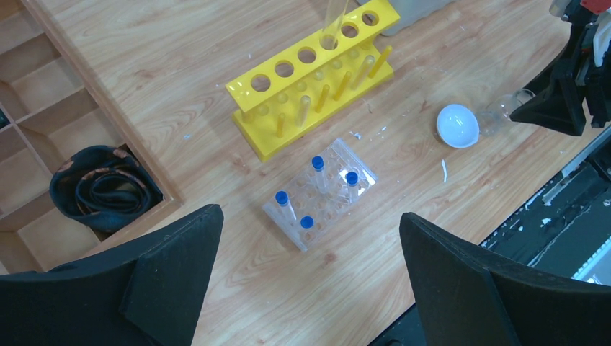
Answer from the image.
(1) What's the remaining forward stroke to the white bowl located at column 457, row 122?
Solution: 269 millimetres
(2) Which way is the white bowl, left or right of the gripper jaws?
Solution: Right
